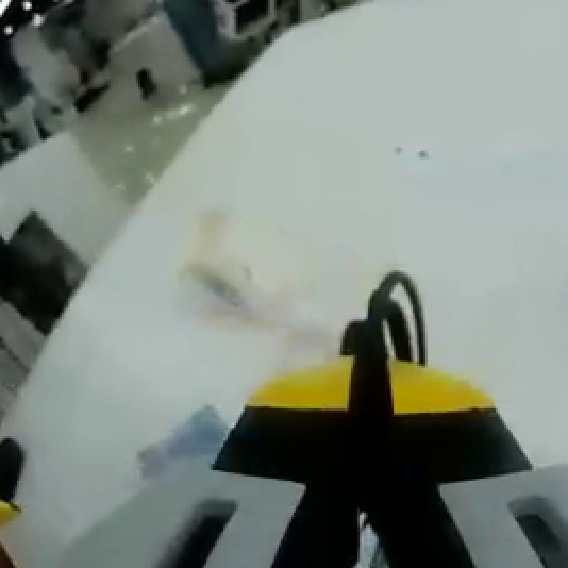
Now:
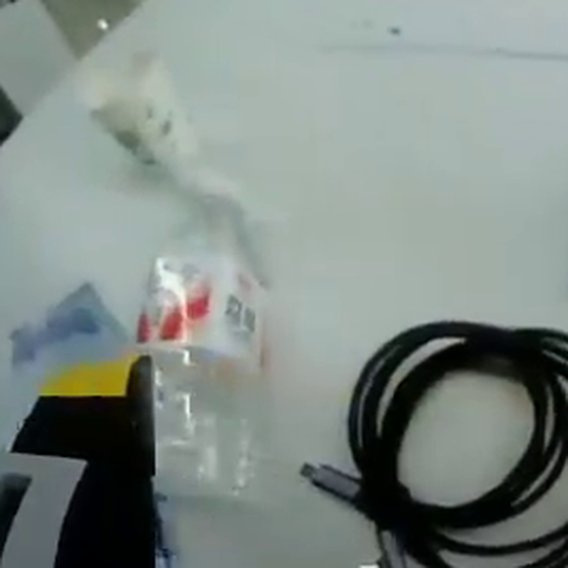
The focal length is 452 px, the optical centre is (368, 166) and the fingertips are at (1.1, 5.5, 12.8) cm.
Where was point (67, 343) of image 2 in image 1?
[195, 455]
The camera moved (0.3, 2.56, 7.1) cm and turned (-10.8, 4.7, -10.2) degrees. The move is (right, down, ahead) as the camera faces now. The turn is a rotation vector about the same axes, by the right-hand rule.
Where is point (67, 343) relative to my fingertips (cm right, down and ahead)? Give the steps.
Match in image 1: (195, 455)
Lens distortion: too large to triangulate
Depth by eye ≈ 22.0 cm
Right of the camera ≈ -18.9 cm
Down from the camera ≈ 11.1 cm
Offset = (right, down, depth) − fingertips = (-18.9, 11.1, 22.0) − (1.1, 5.5, 12.8) = (-20.0, 5.6, 9.2) cm
Would closing now pinch that exact spot? no
